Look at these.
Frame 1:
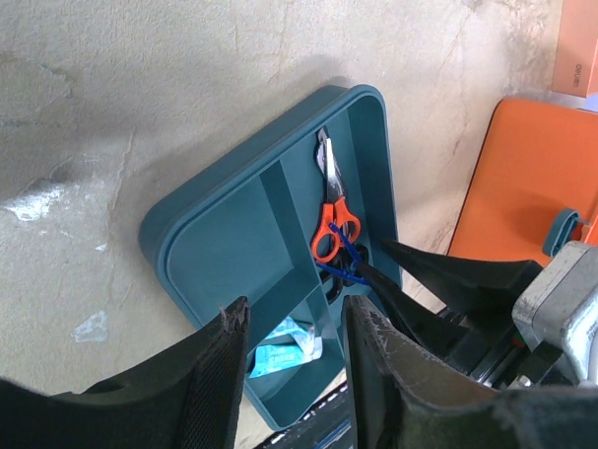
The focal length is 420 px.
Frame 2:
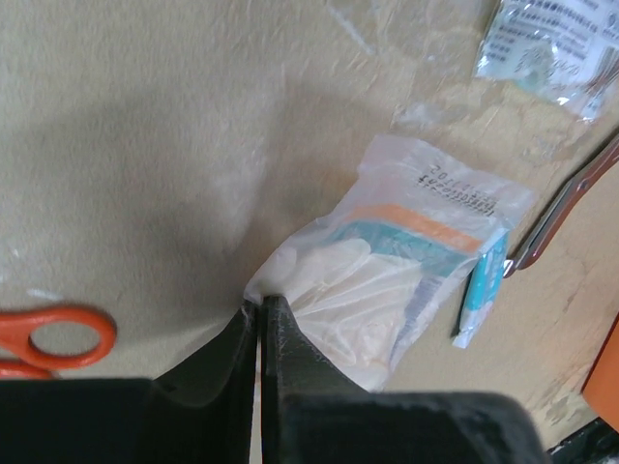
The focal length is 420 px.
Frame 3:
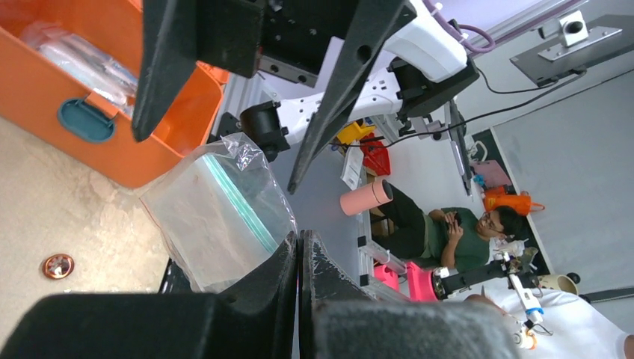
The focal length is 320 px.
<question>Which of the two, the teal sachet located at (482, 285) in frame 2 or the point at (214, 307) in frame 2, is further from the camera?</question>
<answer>the teal sachet located at (482, 285) in frame 2</answer>
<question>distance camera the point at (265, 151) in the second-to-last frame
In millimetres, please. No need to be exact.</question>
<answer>123 mm</answer>
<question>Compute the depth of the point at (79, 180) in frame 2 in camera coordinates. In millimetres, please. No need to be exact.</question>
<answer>103 mm</answer>
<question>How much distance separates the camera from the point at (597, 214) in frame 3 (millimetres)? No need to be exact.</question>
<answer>2327 mm</answer>
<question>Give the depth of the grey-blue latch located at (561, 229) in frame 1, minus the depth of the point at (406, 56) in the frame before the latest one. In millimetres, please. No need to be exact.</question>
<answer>228 mm</answer>
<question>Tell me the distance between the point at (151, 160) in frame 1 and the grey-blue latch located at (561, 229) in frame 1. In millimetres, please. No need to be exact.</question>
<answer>341 mm</answer>
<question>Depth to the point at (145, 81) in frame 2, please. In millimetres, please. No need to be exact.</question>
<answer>99 mm</answer>
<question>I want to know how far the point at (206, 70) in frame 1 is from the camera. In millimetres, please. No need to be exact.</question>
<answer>191 mm</answer>
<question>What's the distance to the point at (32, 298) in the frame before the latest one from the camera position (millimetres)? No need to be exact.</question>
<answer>112 mm</answer>
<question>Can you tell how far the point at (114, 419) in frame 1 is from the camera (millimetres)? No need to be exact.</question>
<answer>48 mm</answer>
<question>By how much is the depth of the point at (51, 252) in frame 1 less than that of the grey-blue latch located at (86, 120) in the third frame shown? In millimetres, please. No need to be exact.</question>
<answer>136 mm</answer>
